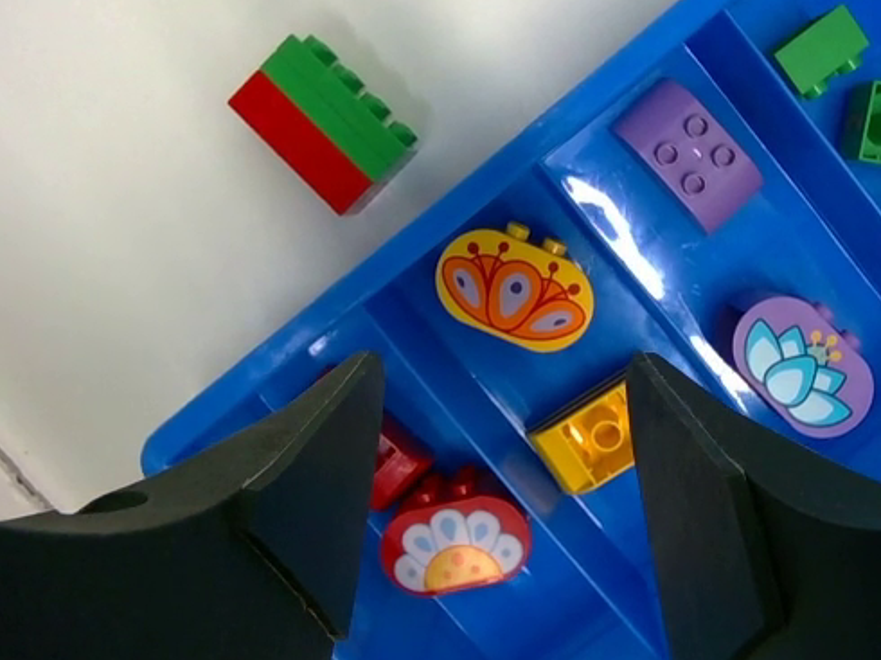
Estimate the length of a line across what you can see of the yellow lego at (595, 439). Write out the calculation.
True size ≈ 3.4 cm
Opposite edges: (573, 406), (618, 473)
Size in pixels = √((618 - 573)² + (473 - 406)²) = 81 px
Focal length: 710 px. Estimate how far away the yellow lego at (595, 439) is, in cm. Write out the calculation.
Distance from the camera = focal length · true size / size in pixels = 710 · 3.4 / 81 = 29.8 cm
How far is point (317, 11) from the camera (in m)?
0.302
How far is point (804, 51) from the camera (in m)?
0.266
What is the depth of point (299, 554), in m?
0.091
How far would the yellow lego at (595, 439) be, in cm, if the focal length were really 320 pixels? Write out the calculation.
Distance from the camera = focal length · true size / size in pixels = 320 · 3.4 / 81 = 13.4 cm
